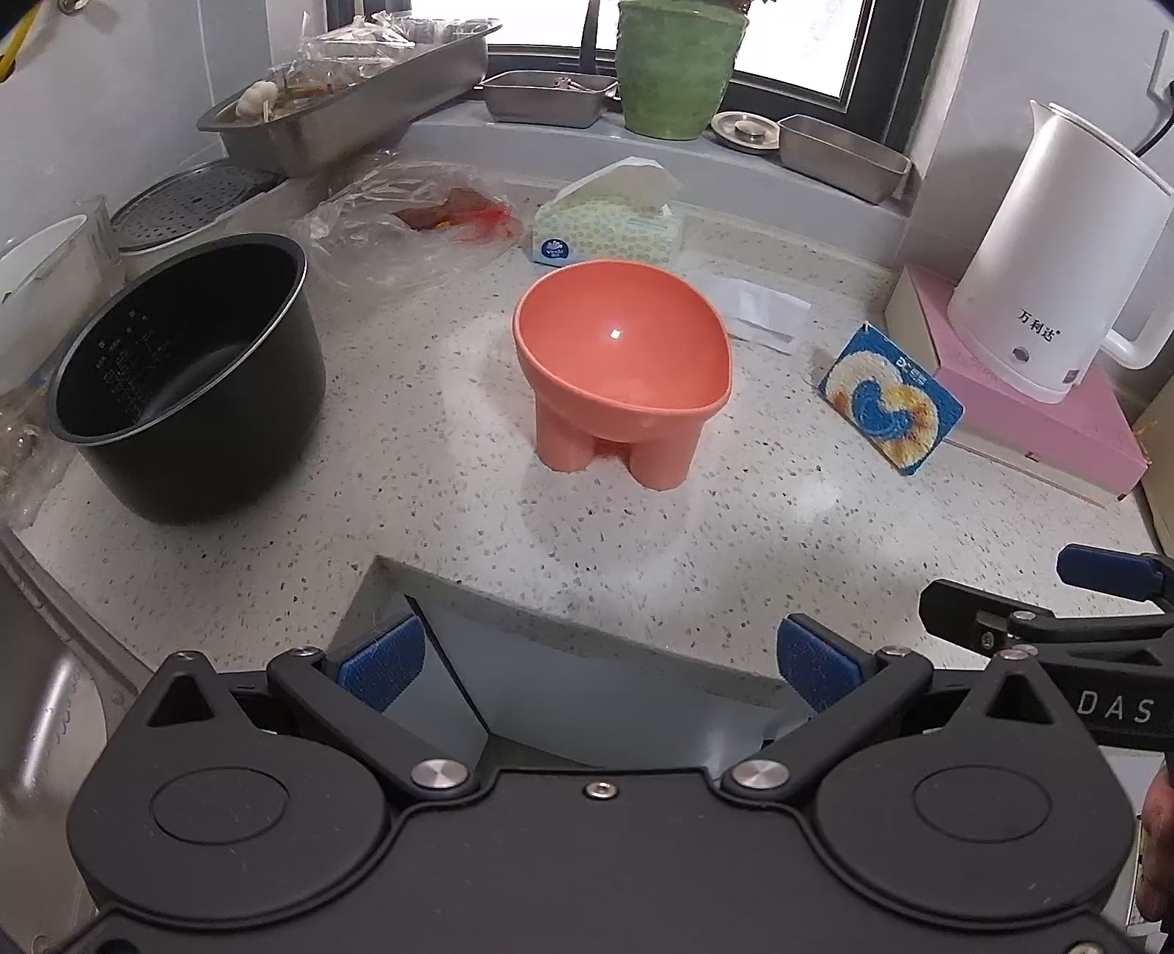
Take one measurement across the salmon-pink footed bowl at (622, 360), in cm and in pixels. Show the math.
Real size ~ 12.5 cm
Opposite edges: (602, 455), (640, 262)
Apparent size = sqrt((640 - 602)**2 + (455 - 262)**2) = 197 px
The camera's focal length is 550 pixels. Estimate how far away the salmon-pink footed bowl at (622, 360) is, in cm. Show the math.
Distance = focal length * real size / apparent size = 550 * 12.5 / 197 = 34.9 cm
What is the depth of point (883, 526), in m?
0.324
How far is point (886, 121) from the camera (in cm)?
45.0
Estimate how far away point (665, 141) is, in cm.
46.6
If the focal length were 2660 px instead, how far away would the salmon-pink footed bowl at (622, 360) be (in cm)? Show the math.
Distance = focal length * real size / apparent size = 2660 * 12.5 / 197 = 168.8 cm
